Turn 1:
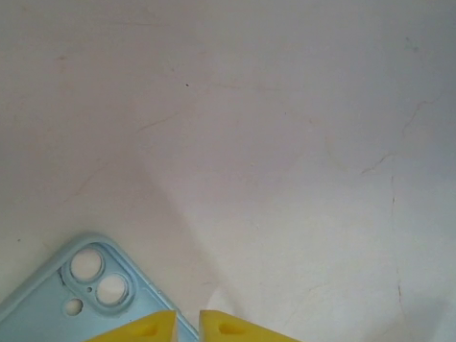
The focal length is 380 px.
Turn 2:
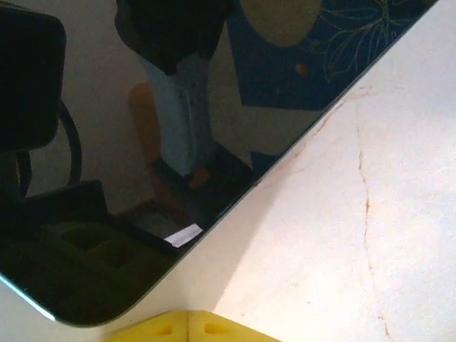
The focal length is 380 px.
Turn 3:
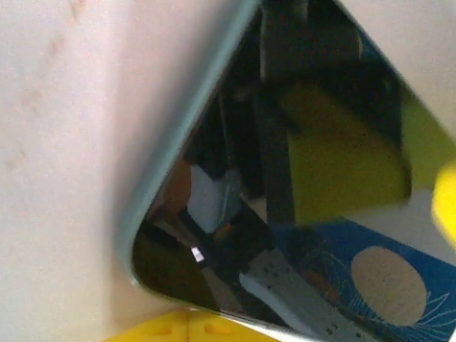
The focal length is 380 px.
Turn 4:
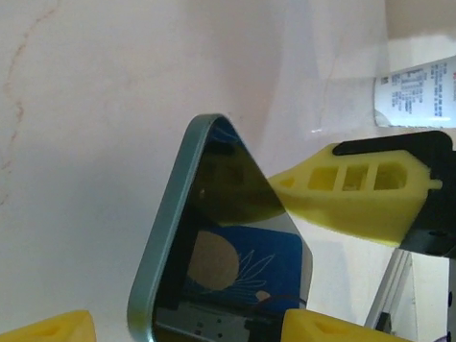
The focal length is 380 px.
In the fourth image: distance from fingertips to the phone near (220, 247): 4.3cm
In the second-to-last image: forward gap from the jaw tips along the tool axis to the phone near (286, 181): 0.9cm
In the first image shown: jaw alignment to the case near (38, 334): 6.2cm to the left, 5.2cm down
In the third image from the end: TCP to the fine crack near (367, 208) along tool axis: 3.2cm
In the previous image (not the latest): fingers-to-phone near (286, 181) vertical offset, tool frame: 3.6cm up
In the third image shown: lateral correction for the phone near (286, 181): right
